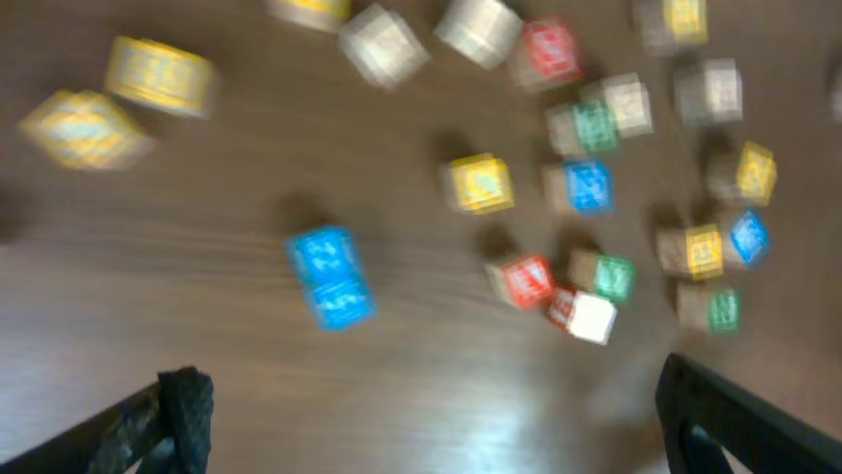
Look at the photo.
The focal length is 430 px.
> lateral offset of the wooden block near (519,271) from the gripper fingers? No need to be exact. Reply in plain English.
Something like 0.07 meters to the right.
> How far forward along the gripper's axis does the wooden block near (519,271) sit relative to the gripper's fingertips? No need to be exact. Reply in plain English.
I'd say 0.19 meters.
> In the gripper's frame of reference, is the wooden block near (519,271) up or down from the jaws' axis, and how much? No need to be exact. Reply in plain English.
The gripper should go 0.08 meters down.
